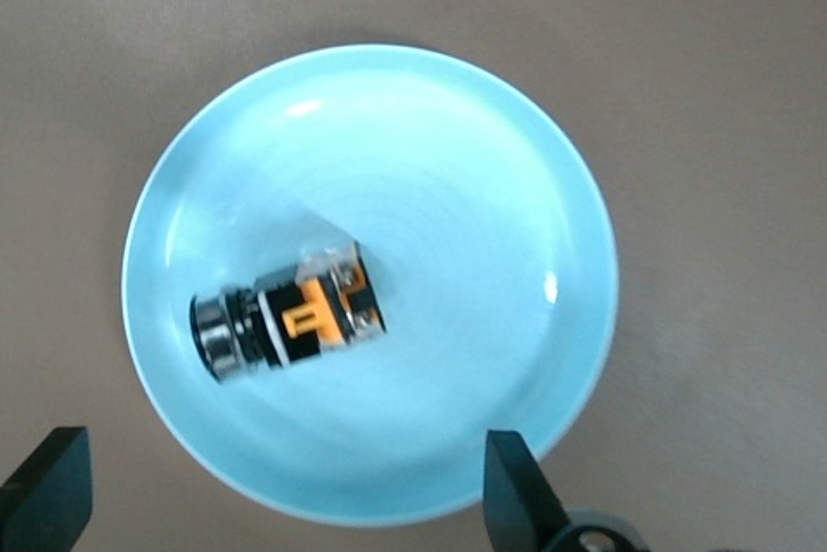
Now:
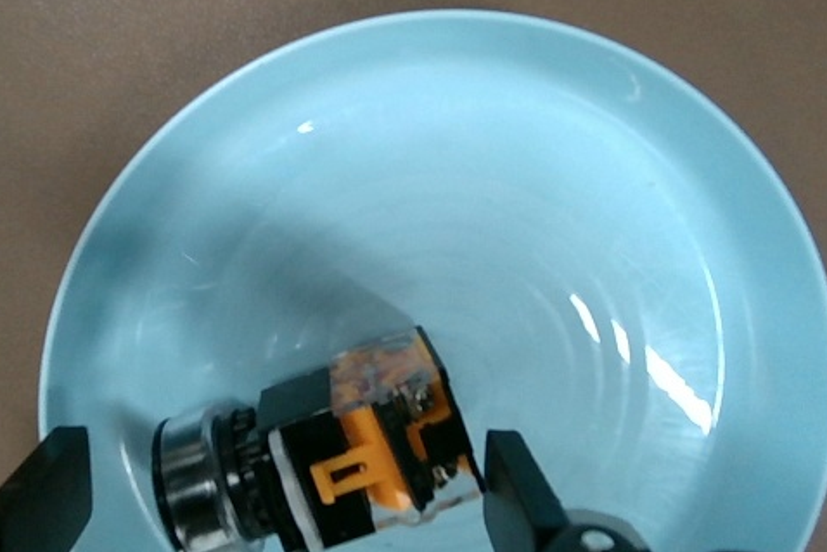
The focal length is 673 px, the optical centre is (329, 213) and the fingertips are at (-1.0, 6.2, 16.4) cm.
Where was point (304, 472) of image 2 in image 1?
[279, 318]
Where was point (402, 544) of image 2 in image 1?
[336, 361]
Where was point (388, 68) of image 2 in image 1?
[338, 79]
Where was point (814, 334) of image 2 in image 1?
[602, 243]
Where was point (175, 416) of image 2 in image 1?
[203, 292]
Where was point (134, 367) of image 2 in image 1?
[178, 266]
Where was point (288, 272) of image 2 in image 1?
[274, 205]
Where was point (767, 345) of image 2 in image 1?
[578, 249]
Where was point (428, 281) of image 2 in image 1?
[362, 211]
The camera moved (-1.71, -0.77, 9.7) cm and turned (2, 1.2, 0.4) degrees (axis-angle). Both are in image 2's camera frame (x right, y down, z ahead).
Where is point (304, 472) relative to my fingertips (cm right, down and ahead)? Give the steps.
Same point in image 1: (279, 318)
Lens distortion: small
Corrected for the turn = (279, 318) rotated by (-2, -1.2, -0.4) degrees = (265, 343)
Disparity in y = 343 − 472 = -129 px
Pixels from centre = 343 − 213 = 130 px
Depth = (focal length × move down − pixels from centre × move ahead) / disparity = (673 × (-0.77) − 130 × 9.7) / (-129) = (-518.21 − 1261) / (-129) = -1779.21 / (-129) = 13.8 cm
Right of the camera = (x − centre x) × depth / focal length = (304 − 329) × 13.8 / 673 = -0.5 cm
Down from the camera = (y − centre y) × depth / focal length = (472 − 213) × 13.8 / 673 = 5.3 cm
Offset = (right, down, depth) − fingertips = (-0.5, 5.3, 13.8) − (-1.0, 6.2, 16.4) = (0.5, -0.9, -2.6) cm
Between the fingers? maybe
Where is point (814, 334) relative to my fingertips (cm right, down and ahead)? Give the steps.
Same point in image 1: (602, 243)
Lens distortion: small
Corrected for the turn = (602, 243) rotated by (-2, -1.2, -0.4) degrees = (587, 264)
Disparity in x = 587 − 814 = -227 px
Pixels from centre = 587 − 329 = 258 px
Depth = (focal length × move right − pixels from centre × move ahead) / disparity = (673 × (-1.71) − 258 × 9.7) / (-227) = (-1150.83 − 2502.6) / (-227) = -3653.43 / (-227) = 16.1 cm
Right of the camera ≈ 11.8 cm
Down from the camera ≈ 2.9 cm
Offset = (right, down, depth) − fingertips = (11.8, 2.9, 16.1) − (-1.0, 6.2, 16.4) = (12.8, -3.3, -0.3) cm
Between the fingers? no
